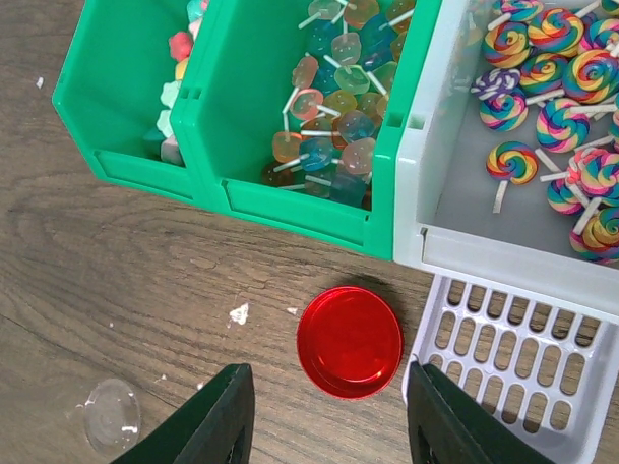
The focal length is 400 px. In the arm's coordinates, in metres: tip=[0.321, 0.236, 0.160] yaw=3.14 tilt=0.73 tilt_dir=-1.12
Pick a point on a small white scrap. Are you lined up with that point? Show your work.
Small white scrap: pixel (240, 314)
Where the gripper would land, going straight down: (415, 355)
Error right in the picture ≈ -0.123 m
Error up in the picture ≈ 0.022 m
Picture right, in the arm's axes = (cos(yaw), sin(yaw)) = (cos(3.14), sin(3.14)) = (-1.000, 0.002)
Picture up, in the arm's axes = (-sin(yaw), cos(yaw)) = (-0.002, -1.000)
Move = error right · picture right + error up · picture up = -0.123 · (-1.000, 0.002) + 0.022 · (-0.002, -1.000) = (0.123, -0.022) m
Target = tip + move = (0.321, 0.236) + (0.123, -0.022) = (0.444, 0.214) m
Distance to move = √(0.123² + (-0.022)²) = 0.125 m
Lined up (within 0.02 m)? 0.125 ≥ 0.02, so no
